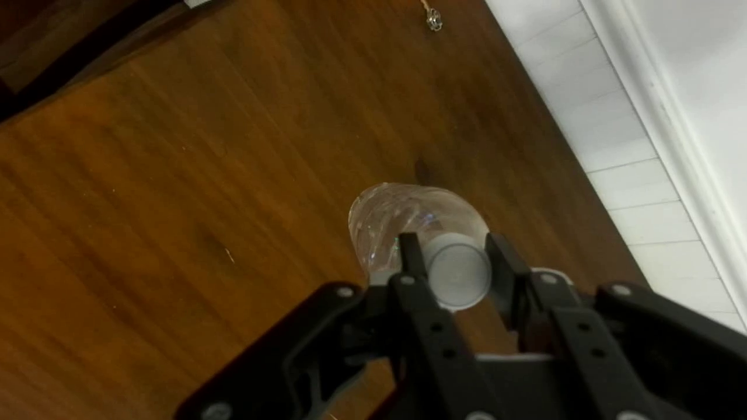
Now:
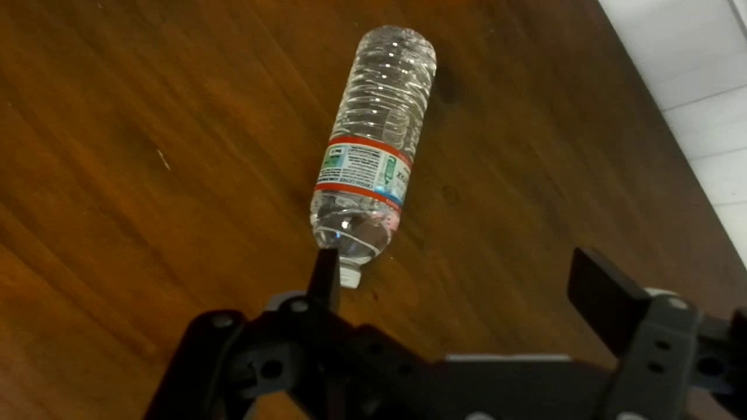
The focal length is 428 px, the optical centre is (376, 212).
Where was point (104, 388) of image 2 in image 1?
out of view
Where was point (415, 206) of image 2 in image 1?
hidden
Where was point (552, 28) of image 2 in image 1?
[501, 119]
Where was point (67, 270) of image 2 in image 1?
[170, 341]
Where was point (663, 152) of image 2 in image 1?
[588, 207]
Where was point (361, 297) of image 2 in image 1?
hidden
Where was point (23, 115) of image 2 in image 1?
[139, 234]
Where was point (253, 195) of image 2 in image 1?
[289, 274]
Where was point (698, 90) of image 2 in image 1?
[612, 161]
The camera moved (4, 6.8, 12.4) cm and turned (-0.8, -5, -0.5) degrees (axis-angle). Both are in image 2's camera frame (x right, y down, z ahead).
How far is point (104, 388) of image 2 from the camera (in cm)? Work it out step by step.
Same point in image 1: out of view, so can't triangulate
Depth ≈ 25.5 cm
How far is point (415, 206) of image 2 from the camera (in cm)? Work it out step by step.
Same point in image 1: hidden, so can't triangulate
Depth ≈ 37.8 cm
